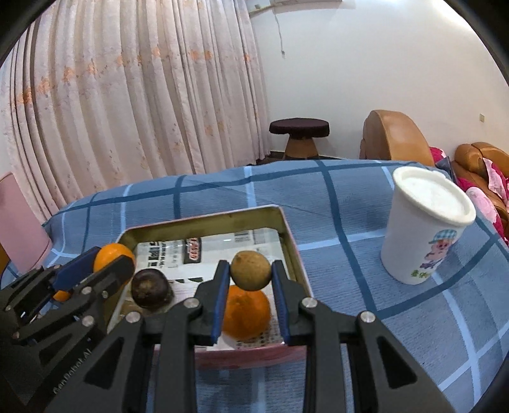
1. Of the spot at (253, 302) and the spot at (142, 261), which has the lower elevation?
The spot at (142, 261)
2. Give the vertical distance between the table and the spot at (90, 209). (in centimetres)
4.6 centimetres
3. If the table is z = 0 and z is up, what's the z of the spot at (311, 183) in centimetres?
4.6 centimetres
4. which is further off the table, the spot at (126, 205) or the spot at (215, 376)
The spot at (126, 205)
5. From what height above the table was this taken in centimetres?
16.4 centimetres
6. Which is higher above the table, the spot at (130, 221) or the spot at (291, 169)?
The spot at (291, 169)
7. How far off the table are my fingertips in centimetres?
5.8 centimetres
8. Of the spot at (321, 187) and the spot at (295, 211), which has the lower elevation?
The spot at (295, 211)
